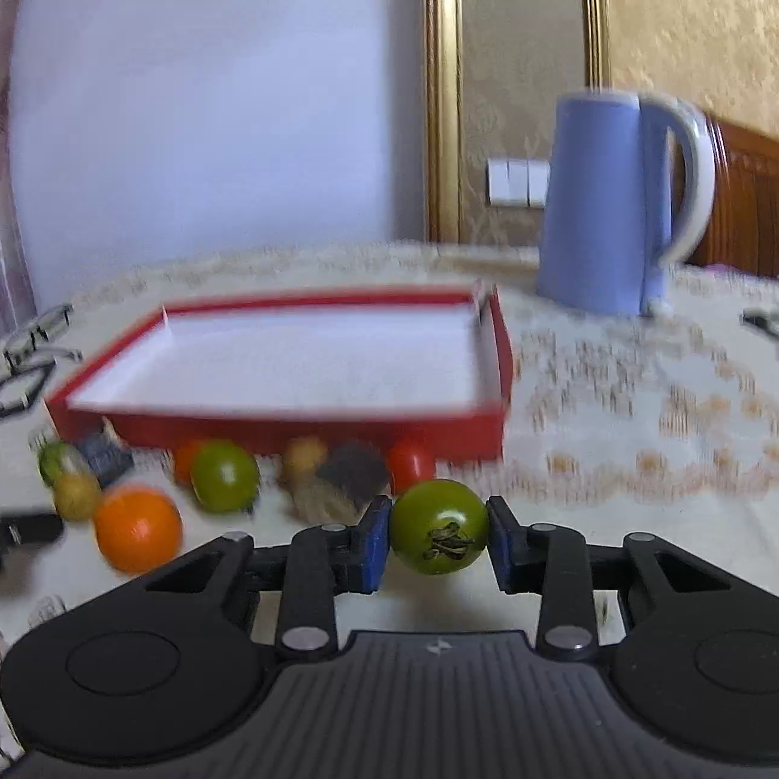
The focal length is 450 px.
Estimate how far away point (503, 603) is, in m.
0.15
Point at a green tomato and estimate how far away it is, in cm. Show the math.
Location: (437, 520)
Endpoints: (438, 479), (438, 574)
Apparent span = 574 - 479 = 95 px
Real span ≈ 2.7 cm
Distance from the camera = focal length * real span / apparent span = 450 * 2.7 / 95 = 12.8 cm
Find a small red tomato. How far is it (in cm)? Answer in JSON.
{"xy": [411, 464], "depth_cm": 20.0}
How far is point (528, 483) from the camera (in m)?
0.22
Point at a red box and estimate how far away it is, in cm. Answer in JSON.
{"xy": [417, 364], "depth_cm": 31.9}
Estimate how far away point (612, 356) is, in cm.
33.7
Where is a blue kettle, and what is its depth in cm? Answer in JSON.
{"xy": [610, 241], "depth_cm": 38.3}
